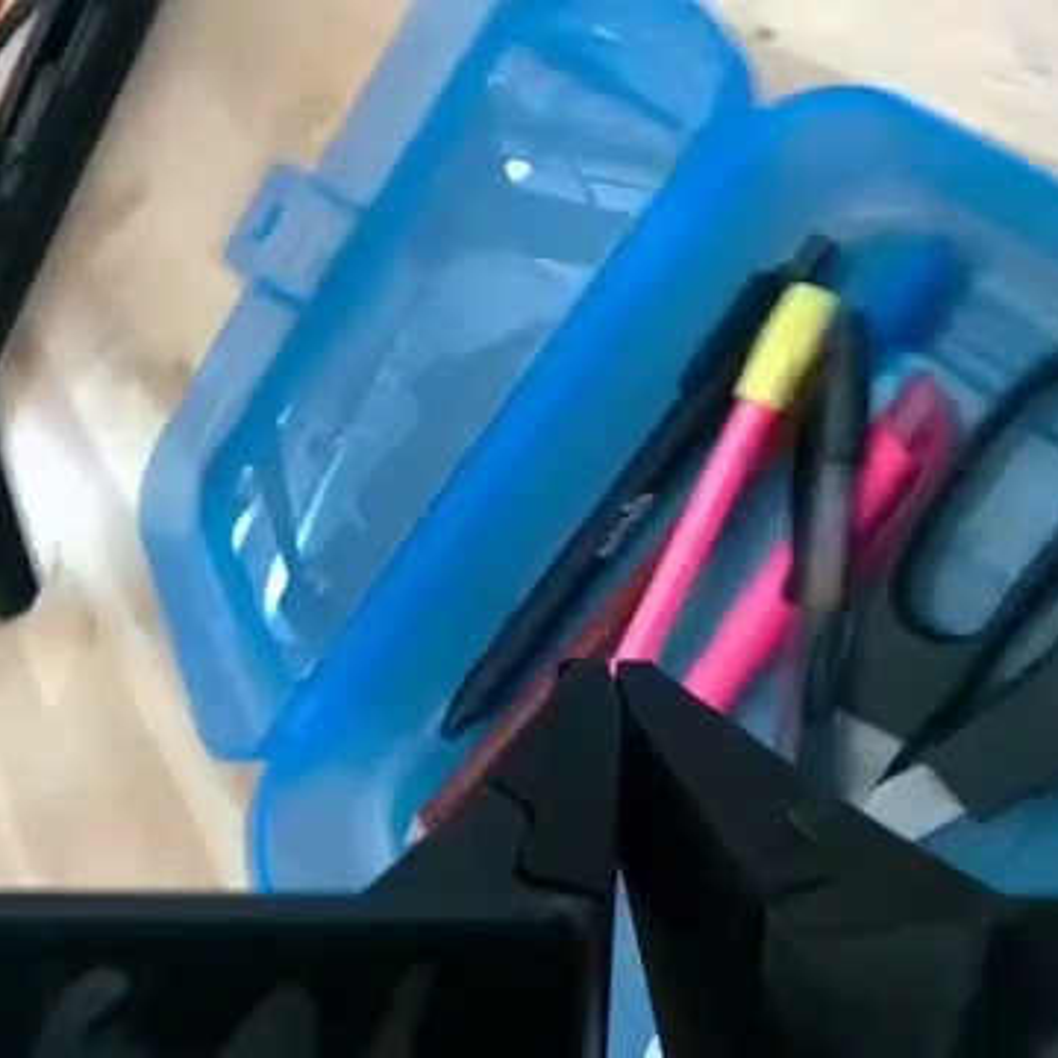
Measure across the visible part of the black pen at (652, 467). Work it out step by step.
True size ≈ 14.5 cm
Edge pixels: (463, 734), (818, 236)
Size in the image = √((818 - 463)² + (734 - 236)²) = 612 px
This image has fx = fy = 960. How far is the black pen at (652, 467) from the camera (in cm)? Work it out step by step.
Depth = focal length × true size / size in the image = 960 × 14.5 / 612 = 22.7 cm
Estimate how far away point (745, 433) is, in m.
0.200
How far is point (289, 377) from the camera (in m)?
0.332
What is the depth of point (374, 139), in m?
0.316
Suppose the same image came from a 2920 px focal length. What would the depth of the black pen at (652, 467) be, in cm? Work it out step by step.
Depth = focal length × true size / size in the image = 2920 × 14.5 / 612 = 69.2 cm
